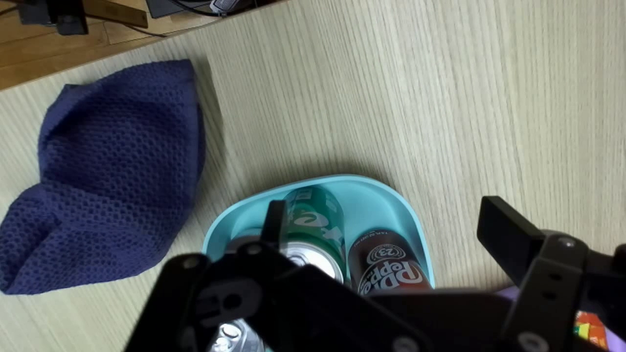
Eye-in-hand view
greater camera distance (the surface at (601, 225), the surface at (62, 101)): surface at (601, 225)
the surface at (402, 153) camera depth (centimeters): 30
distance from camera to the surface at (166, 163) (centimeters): 27
